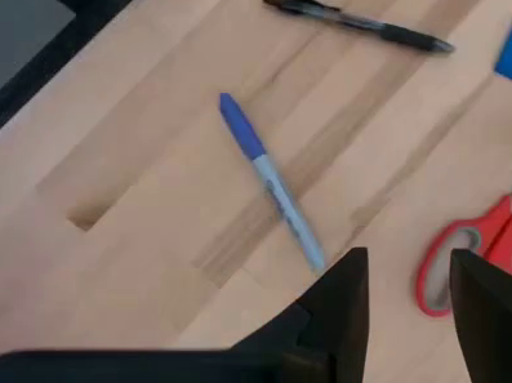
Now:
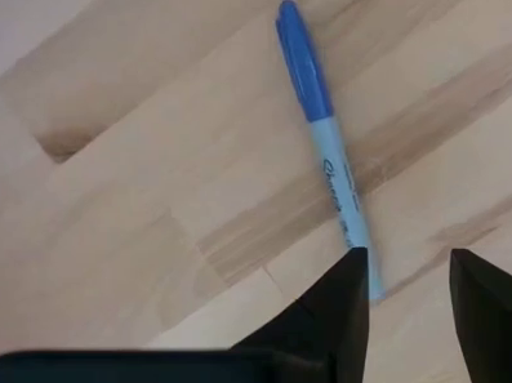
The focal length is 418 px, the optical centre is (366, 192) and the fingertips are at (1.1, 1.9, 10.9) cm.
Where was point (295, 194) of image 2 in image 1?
[252, 212]
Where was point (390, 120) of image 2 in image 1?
[302, 150]
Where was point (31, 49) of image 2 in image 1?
[61, 158]
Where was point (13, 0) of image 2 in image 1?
[47, 129]
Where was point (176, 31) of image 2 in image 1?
[155, 127]
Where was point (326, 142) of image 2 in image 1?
[265, 169]
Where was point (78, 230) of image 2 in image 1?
[104, 275]
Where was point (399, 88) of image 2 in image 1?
[303, 129]
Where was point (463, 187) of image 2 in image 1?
[361, 179]
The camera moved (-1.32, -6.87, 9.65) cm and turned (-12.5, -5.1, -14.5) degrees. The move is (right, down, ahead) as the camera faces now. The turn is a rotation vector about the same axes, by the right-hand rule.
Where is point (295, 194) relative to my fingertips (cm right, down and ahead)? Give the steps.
Match in image 1: (252, 212)
Lens distortion: small
Without the rotation = (252, 212) rotated by (12.5, 5.1, 14.5) degrees = (299, 97)
Shift in y = 97 - 194 = -97 px
Pixels from centre = 97 - 192 = -95 px
Depth = (focal length * move down - pixels from centre * move ahead) / shift = (418 * (-6.87) - (-95) * 9.65) / (-97) = (-2871.66 - (-916.75)) / (-97) = -1954.91 / (-97) = 20.2 cm
Right of the camera = (x - centre x) * depth / focal length = (295 - 366) * 20.2 / 418 = -3.4 cm
Down from the camera = (y - centre y) * depth / focal length = (194 - 192) * 20.2 / 418 = 0.1 cm
From the fingertips = (right, down, depth) - fingertips = (-3.4, 0.1, 20.2) - (1.1, 1.9, 10.9) = (-4.5, -1.8, 9.3) cm
Between the fingers? no
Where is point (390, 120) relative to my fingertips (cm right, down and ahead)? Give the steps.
Match in image 1: (302, 150)
Lens distortion: small
Without the rotation = (302, 150) rotated by (12.5, 5.1, 14.5) degrees = (362, 45)
Shift in y = 45 - 120 = -75 px
Pixels from centre = 45 - 192 = -147 px
Depth = (focal length * move down - pixels from centre * move ahead) / shift = (418 * (-6.87) - (-147) * 9.65) / (-75) = (-2871.66 - (-1418.55)) / (-75) = -1453.11 / (-75) = 19.4 cm
Right of the camera = (x - centre x) * depth / focal length = (390 - 366) * 19.4 / 418 = 1.1 cm
Down from the camera = (y - centre y) * depth / focal length = (120 - 192) * 19.4 / 418 = -3.3 cm
From the fingertips = (right, down, depth) - fingertips = (1.1, -3.3, 19.4) - (1.1, 1.9, 10.9) = (0.0, -5.2, 8.5) cm
Between the fingers? no
